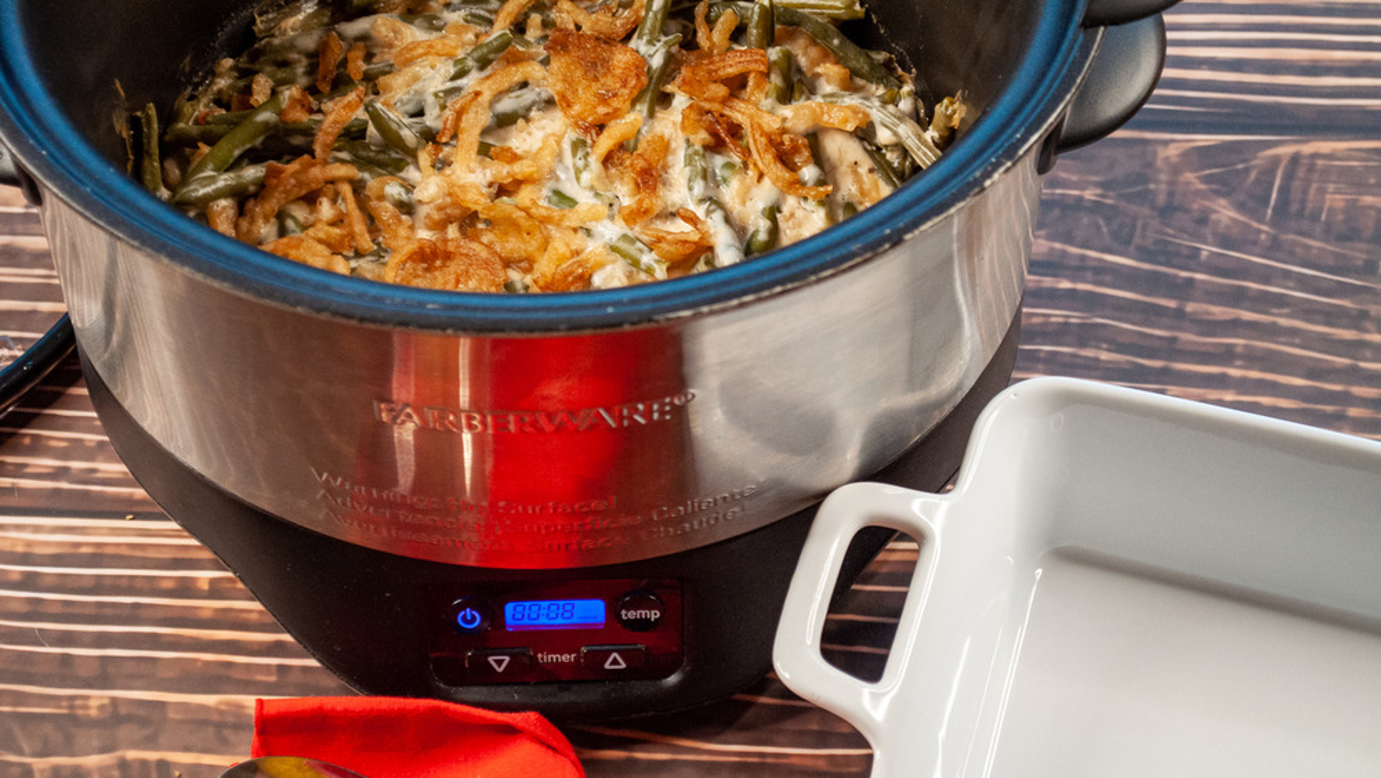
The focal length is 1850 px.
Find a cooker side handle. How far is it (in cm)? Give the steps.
Position in the image: (1113, 84)
Opposite edges: (1044, 170), (1162, 18)
Apparent span = √((1162 − 1044)² + (170 − 18)²) = 192 px
Actual span ≈ 5.8 cm
Distance from the camera = focal length × actual span ÷ apparent span = 1850 × 5.8 ÷ 192 = 55.9 cm
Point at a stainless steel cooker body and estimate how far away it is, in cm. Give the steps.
Position in the image: (555, 394)
Opposite edges: (127, 408), (983, 366)
Apparent span = √((983 − 127)² + (408 − 366)²) = 857 px
Actual span ≈ 23.9 cm
Distance from the camera = focal length × actual span ÷ apparent span = 1850 × 23.9 ÷ 857 = 51.6 cm
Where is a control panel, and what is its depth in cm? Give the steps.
Position in the image: (558, 632)
Opposite edges: (434, 637), (680, 626)
Apparent span = √((680 − 434)² + (637 − 626)²) = 246 px
Actual span ≈ 7.6 cm
Distance from the camera = focal length × actual span ÷ apparent span = 1850 × 7.6 ÷ 246 = 57.2 cm
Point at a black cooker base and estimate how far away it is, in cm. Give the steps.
Position in the image: (456, 601)
Opposite edges: (159, 505), (843, 581)
Apparent span = √((843 − 159)² + (581 − 505)²) = 688 px
Actual span ≈ 21.5 cm
Distance from the camera = focal length × actual span ÷ apparent span = 1850 × 21.5 ÷ 688 = 57.8 cm
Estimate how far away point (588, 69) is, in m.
0.650
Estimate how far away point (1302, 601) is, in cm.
60.0
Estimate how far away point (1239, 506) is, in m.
0.592
